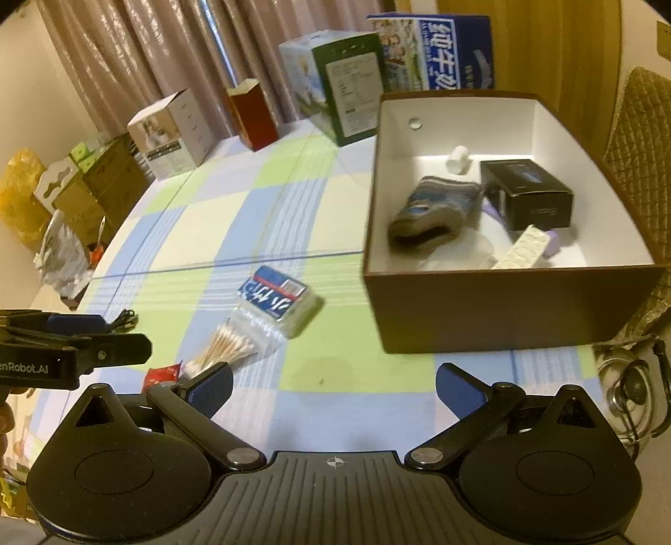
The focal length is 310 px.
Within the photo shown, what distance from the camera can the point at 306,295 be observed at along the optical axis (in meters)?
0.326

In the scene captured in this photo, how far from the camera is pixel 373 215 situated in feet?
0.775

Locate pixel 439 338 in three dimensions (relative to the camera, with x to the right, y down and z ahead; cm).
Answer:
(8.8, 4.0, 25.1)

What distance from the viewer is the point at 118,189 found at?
3.666 feet

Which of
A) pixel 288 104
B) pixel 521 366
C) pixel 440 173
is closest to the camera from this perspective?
pixel 521 366

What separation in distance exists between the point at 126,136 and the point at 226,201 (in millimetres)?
1383

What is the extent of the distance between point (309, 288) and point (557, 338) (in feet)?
0.823

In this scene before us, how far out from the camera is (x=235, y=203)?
0.518 meters

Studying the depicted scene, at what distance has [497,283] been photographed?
183mm

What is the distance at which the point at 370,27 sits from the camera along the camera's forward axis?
1.023m

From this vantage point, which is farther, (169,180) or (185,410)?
(169,180)

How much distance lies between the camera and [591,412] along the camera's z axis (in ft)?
0.196

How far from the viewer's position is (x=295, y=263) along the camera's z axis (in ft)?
1.289

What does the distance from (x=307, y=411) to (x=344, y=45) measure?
1.734ft

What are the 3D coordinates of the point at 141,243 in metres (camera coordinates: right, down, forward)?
(-0.378, -0.092, 0.532)

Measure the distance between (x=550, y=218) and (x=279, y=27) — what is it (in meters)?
1.441

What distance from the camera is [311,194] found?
18.70 inches

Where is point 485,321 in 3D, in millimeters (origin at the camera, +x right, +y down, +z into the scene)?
(116, 24, 221)

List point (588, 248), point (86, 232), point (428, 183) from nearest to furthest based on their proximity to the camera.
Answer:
1. point (588, 248)
2. point (428, 183)
3. point (86, 232)

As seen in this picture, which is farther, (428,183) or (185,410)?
(428,183)

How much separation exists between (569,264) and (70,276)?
1.492 metres

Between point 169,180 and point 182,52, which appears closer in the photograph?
point 169,180

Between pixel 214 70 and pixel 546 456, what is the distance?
1713 mm
